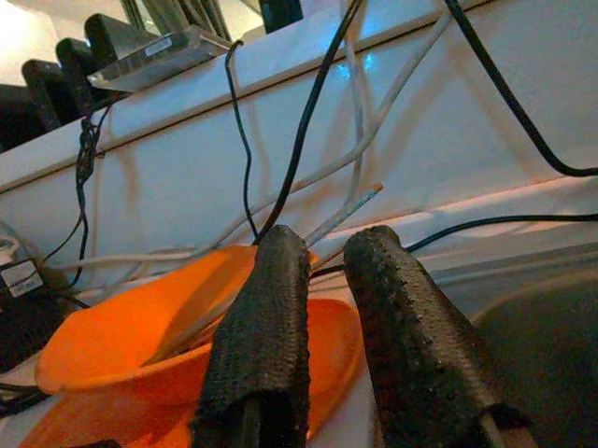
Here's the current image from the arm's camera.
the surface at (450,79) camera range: 30.4 cm.
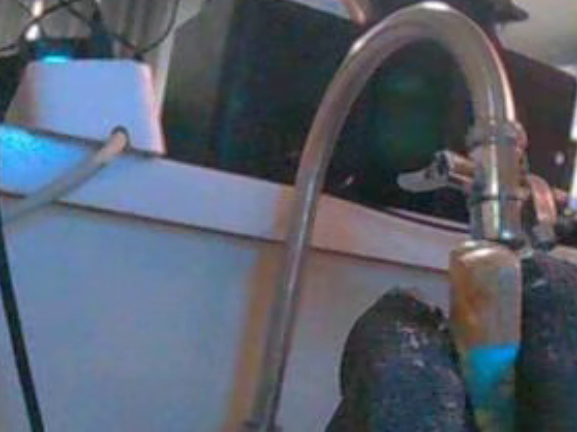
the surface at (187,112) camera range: 68.9 cm.
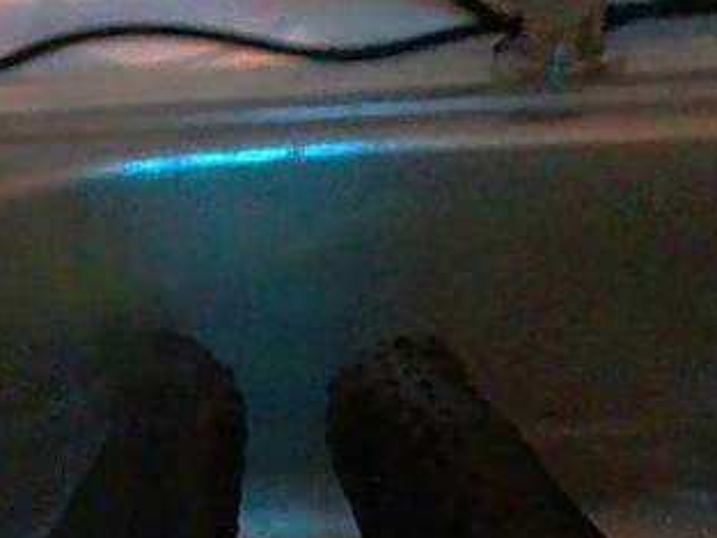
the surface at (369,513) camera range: 8.8 cm.
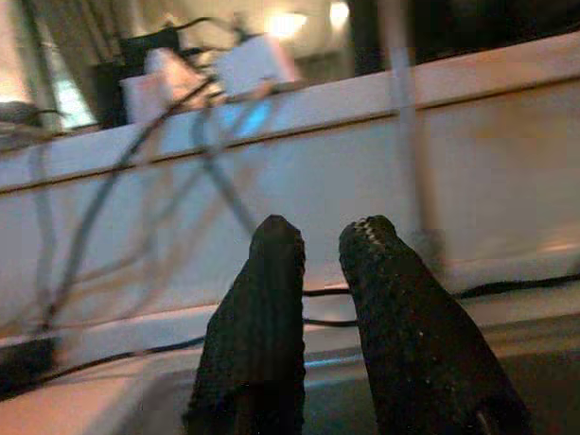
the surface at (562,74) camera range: 32.9 cm.
